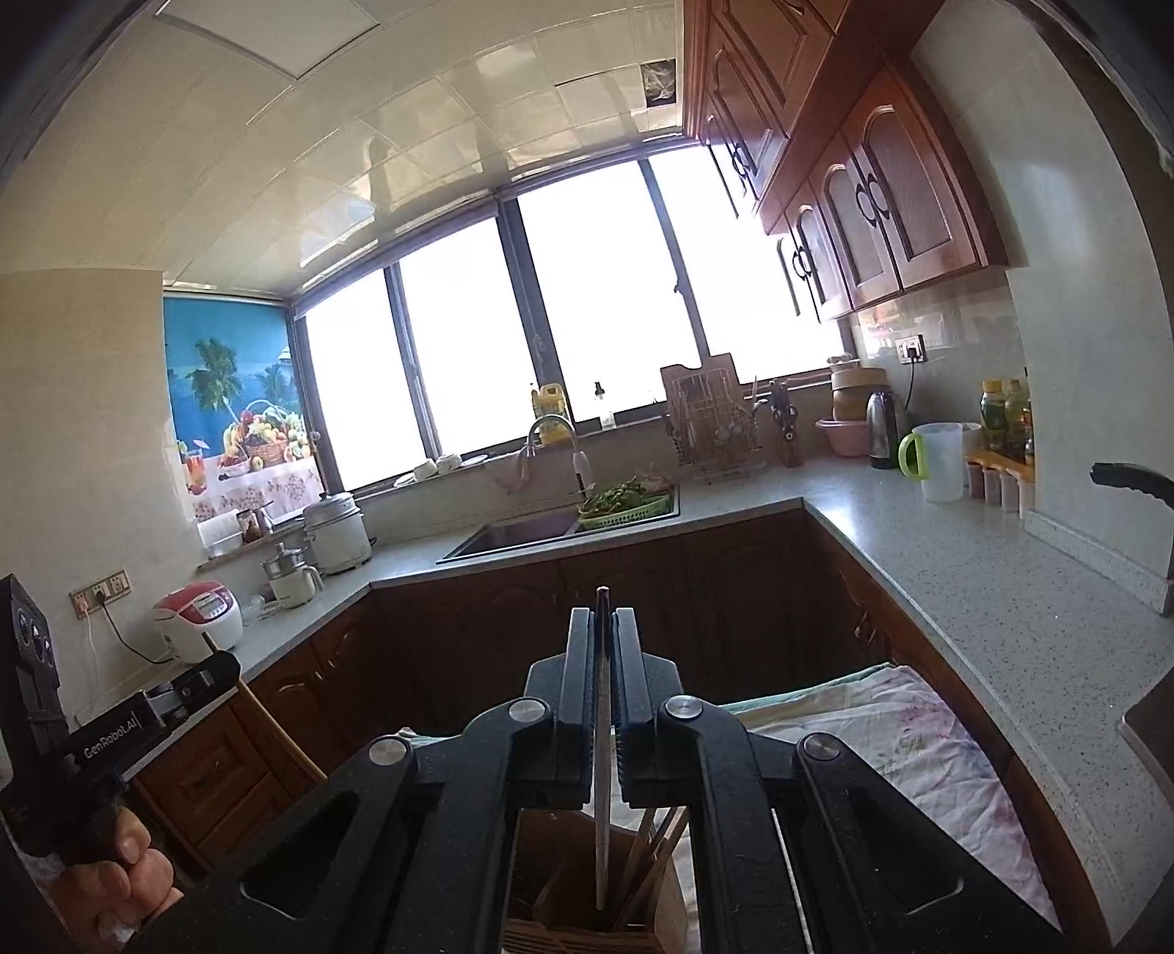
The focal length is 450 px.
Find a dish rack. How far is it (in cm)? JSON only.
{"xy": [711, 422], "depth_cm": 147.7}
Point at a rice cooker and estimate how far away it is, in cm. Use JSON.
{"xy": [336, 531], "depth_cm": 164.9}
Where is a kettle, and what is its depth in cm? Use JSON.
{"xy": [886, 415], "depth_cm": 107.4}
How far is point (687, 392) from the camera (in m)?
1.490
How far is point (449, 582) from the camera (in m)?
1.370
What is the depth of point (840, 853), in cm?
4.0
